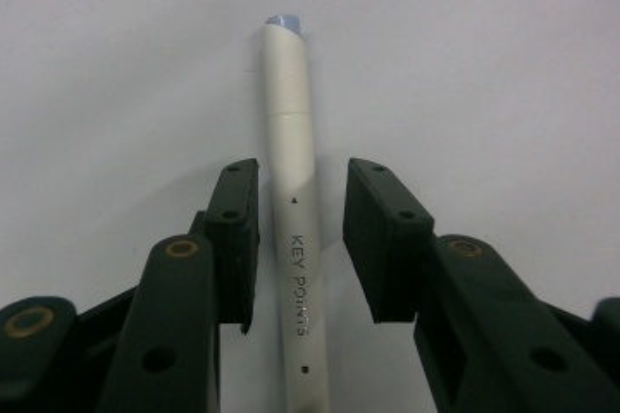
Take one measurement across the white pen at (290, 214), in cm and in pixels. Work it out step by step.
Physical size ≈ 1.2 cm
Opposite edges: (275, 215), (316, 213)
Size in the image = √((316 − 275)² + (215 − 213)²) = 41 px
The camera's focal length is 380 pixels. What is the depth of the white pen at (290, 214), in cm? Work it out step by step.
Distance = focal length × physical size / size in the image = 380 × 1.2 / 41 = 11.1 cm
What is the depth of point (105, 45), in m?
0.123
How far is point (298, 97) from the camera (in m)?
0.111
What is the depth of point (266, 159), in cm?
12.2
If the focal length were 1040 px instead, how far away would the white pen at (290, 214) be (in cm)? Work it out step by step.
Distance = focal length × physical size / size in the image = 1040 × 1.2 / 41 = 30.4 cm
